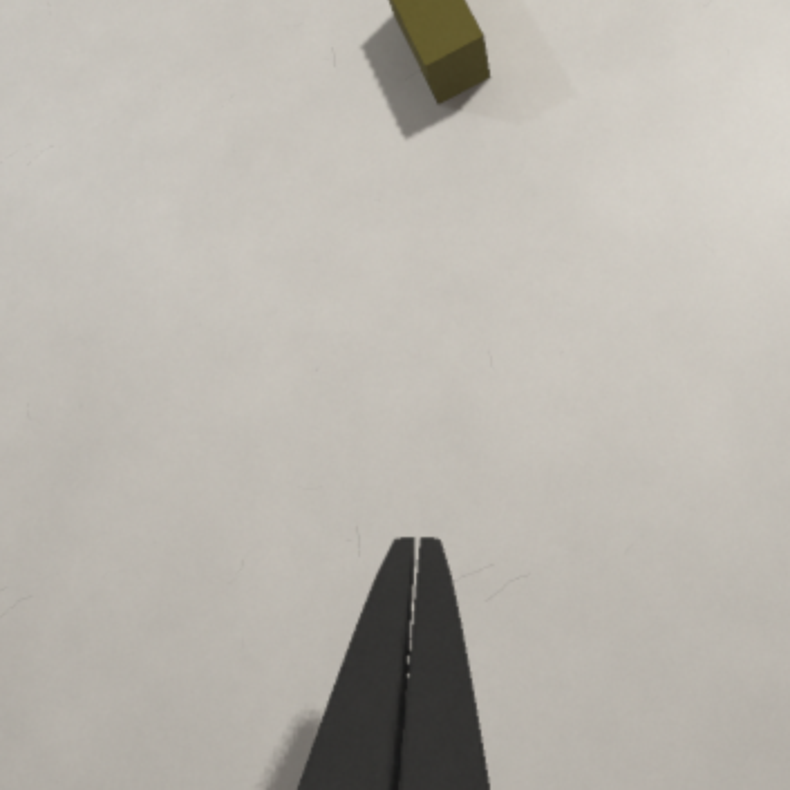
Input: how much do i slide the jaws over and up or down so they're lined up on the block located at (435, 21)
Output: right 0.001 meters, then up 0.152 meters
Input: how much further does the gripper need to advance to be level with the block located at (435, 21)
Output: 0.189 meters
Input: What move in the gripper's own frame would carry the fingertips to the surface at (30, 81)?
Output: left 0.247 meters, then up 0.140 meters, then forward 0.269 meters
